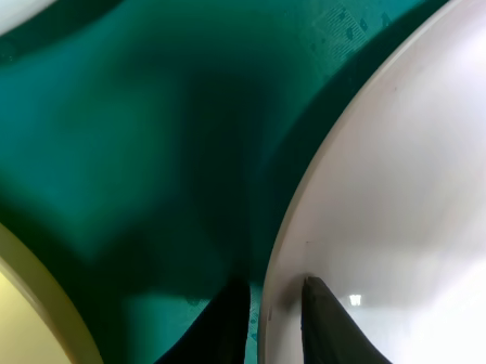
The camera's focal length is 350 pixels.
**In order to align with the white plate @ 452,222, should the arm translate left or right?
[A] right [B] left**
[A] right

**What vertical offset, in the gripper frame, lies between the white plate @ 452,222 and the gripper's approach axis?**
1.6 cm up

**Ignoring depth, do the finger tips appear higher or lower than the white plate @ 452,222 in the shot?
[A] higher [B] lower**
[B] lower

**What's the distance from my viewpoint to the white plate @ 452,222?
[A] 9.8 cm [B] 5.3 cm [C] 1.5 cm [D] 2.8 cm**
[A] 9.8 cm

